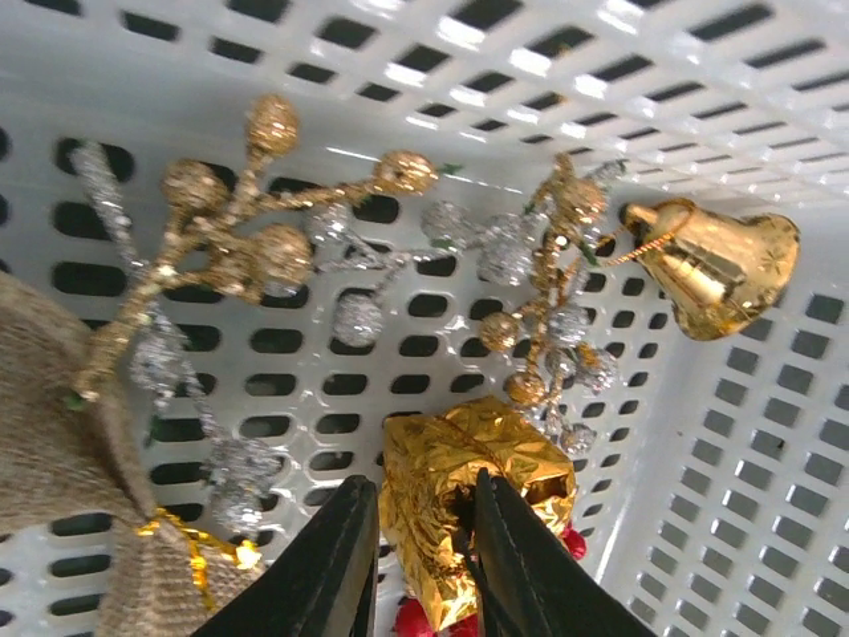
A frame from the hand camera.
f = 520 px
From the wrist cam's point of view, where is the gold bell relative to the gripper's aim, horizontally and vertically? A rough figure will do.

Right 7 cm / up 3 cm.

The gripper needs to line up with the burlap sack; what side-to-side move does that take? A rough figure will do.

Left 6 cm.

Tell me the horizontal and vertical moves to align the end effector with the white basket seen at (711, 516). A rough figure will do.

Right 9 cm / down 5 cm.

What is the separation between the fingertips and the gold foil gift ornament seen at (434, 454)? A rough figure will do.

1 cm.

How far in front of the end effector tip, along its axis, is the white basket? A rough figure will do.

5 cm.

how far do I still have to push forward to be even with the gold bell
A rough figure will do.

4 cm.

